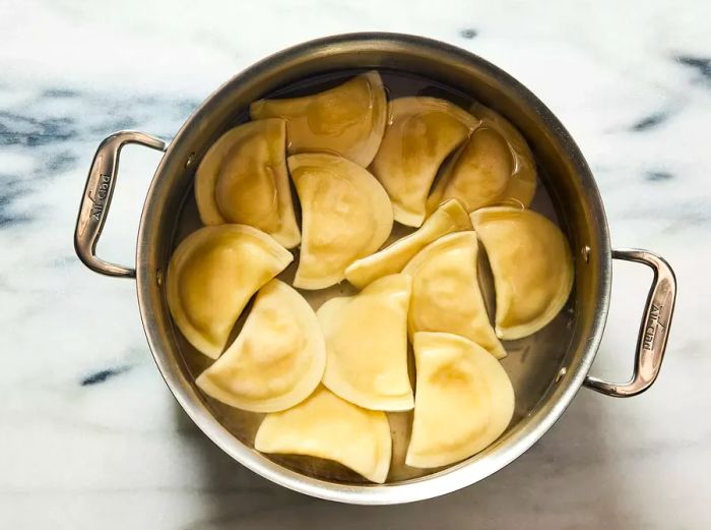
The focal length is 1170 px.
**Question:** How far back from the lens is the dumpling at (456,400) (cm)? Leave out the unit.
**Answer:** 74.4

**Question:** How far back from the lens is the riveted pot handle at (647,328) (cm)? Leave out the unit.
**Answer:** 68.7

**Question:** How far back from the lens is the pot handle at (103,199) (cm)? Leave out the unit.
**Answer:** 68.5

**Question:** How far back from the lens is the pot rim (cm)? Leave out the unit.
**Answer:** 71.3

